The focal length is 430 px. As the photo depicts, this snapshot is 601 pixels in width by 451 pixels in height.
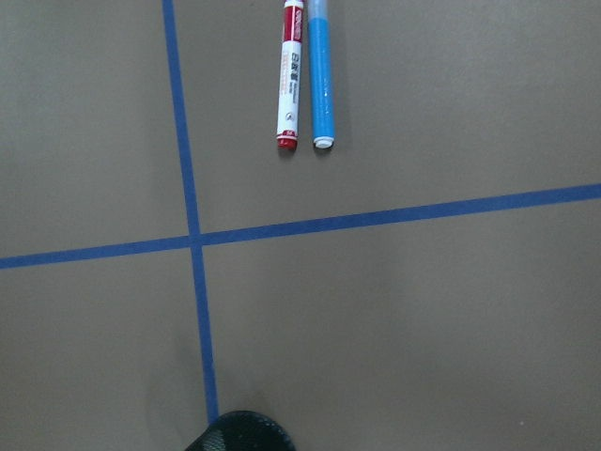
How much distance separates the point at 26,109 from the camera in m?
0.398

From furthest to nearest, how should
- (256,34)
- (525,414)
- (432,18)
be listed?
(256,34), (432,18), (525,414)

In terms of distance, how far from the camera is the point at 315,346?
329 millimetres

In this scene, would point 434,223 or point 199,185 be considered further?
point 199,185

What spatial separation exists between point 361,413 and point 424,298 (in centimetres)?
9.8

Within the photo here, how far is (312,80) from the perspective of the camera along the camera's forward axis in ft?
1.076

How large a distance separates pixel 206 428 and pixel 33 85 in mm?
340

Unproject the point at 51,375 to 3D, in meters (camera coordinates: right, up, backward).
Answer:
(-0.219, -0.133, -0.380)

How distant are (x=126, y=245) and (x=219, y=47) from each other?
7.22 inches

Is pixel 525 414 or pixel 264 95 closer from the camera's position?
pixel 525 414

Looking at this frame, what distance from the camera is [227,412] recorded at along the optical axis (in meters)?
0.342

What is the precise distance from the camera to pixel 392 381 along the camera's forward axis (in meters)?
0.315

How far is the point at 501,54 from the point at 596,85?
0.214 ft

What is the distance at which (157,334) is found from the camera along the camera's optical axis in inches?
14.12

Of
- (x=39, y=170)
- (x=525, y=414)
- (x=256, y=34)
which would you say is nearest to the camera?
(x=525, y=414)

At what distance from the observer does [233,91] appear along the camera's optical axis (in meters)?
0.353

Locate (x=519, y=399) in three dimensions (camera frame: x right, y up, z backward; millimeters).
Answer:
(150, -120, -296)

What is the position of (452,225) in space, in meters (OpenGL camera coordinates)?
(0.109, -0.001, -0.310)

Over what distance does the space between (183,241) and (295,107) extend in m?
0.141

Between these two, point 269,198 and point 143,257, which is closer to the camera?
point 269,198

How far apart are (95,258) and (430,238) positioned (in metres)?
0.279

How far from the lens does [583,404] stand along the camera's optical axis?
0.942ft

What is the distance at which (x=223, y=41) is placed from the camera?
1.170 feet
